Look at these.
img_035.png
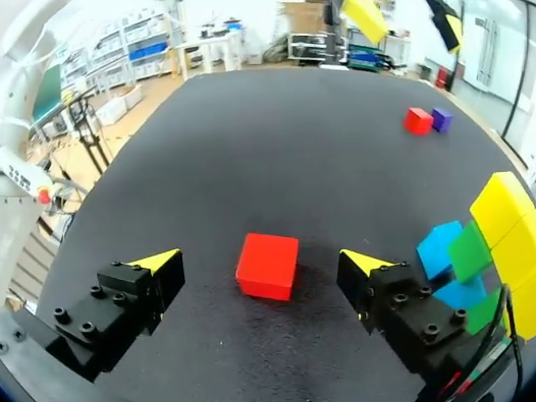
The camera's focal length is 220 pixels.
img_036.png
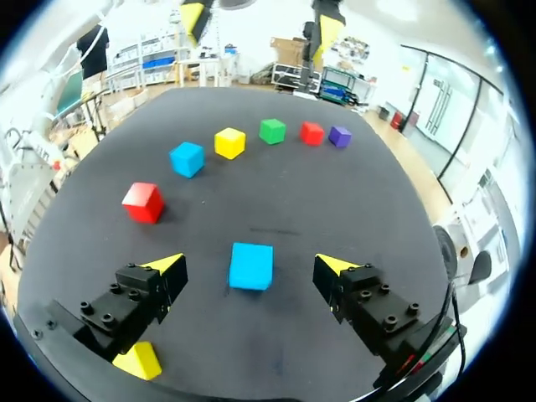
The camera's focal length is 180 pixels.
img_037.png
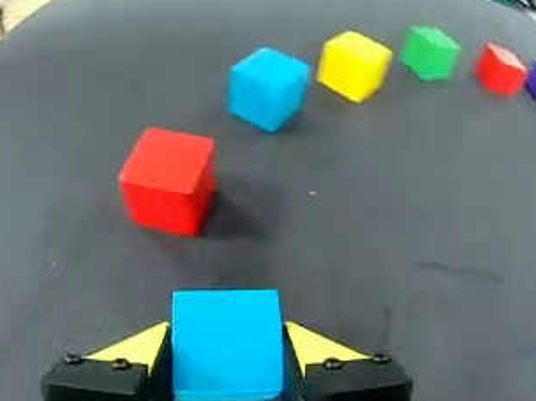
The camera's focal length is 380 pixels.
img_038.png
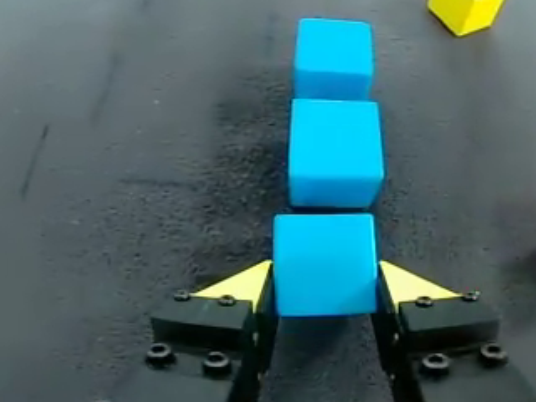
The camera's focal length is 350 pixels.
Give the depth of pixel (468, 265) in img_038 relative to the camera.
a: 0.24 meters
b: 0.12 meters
b
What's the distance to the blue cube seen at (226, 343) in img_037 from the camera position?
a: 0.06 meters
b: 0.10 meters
b
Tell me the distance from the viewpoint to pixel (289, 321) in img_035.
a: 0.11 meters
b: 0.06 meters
a
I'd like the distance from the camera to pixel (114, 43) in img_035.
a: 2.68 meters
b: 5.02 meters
a
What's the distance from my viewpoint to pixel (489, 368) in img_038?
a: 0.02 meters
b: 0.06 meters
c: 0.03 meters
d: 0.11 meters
b
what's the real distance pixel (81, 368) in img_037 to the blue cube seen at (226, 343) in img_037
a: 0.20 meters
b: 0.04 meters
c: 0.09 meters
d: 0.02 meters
b
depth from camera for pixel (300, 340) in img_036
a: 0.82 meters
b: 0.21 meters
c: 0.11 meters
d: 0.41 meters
c
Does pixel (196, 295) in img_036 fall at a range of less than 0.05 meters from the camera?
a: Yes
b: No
b
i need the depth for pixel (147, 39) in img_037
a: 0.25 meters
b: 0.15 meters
a
